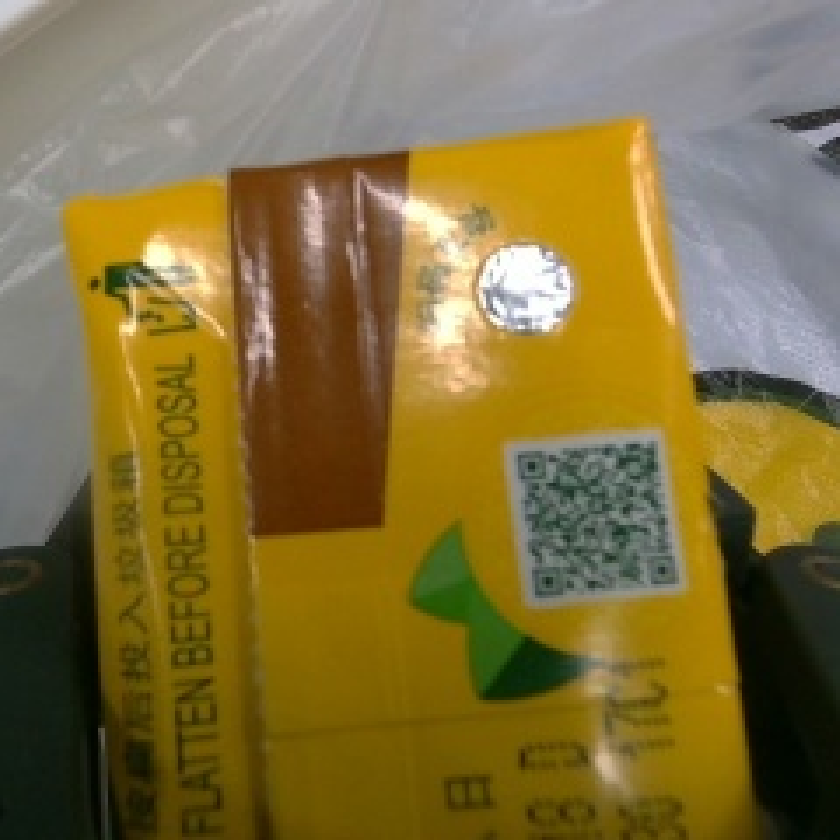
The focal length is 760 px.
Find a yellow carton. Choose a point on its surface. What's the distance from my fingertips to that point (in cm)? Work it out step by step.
Where the fingertips would meet: at (394, 463), depth ~ 11.2 cm
Yellow carton: at (414, 645), depth ~ 6.4 cm
Forward = object depth - fingertip depth = 6.4 - 11.2 = -4.8 cm
Right of the fingertips ~ -0.2 cm
Down from the fingertips ~ 1.3 cm
Straight-line distance = sqrt(forward**2 + right**2 + down**2) = sqrt((-4.8)**2 + (-0.2)**2 + 1.3**2) = 5.0 cm
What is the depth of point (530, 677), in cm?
6.4
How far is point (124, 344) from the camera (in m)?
0.07
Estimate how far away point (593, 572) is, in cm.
6.4
